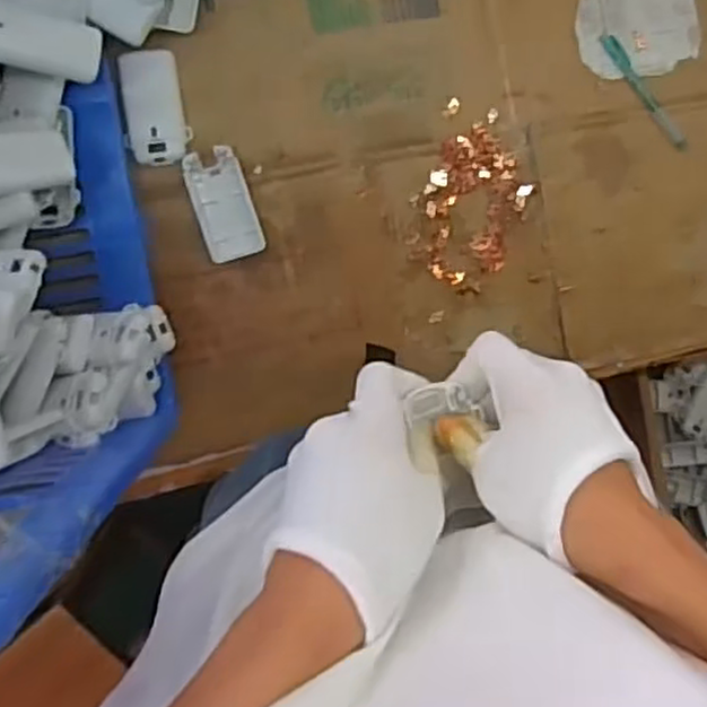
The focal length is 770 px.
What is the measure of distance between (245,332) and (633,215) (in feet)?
1.18

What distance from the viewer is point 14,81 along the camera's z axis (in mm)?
614

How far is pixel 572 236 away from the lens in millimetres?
670

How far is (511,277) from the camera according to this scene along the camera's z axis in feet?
2.24

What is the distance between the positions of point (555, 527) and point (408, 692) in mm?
88

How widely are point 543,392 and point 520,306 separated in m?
0.34

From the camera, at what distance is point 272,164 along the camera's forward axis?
2.202ft

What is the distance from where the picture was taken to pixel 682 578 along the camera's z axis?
0.34 meters

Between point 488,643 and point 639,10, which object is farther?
point 639,10

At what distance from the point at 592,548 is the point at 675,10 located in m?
0.51

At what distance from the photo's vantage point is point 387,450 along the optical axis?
0.38m

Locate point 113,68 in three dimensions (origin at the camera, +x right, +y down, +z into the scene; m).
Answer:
(-0.191, -0.236, 0.647)

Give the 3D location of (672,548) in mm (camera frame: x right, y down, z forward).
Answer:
(144, 87, 344)

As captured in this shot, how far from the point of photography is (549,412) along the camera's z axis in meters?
0.36

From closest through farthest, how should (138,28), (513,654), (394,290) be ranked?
(513,654) → (138,28) → (394,290)

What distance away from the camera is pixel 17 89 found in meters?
0.62

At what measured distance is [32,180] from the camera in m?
0.60

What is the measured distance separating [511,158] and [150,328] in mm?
328

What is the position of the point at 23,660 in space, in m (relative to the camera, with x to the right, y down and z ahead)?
(-0.375, 0.349, 1.106)

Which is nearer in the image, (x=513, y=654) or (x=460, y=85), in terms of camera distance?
(x=513, y=654)

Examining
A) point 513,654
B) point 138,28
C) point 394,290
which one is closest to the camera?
point 513,654

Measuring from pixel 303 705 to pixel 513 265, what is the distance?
1.421ft
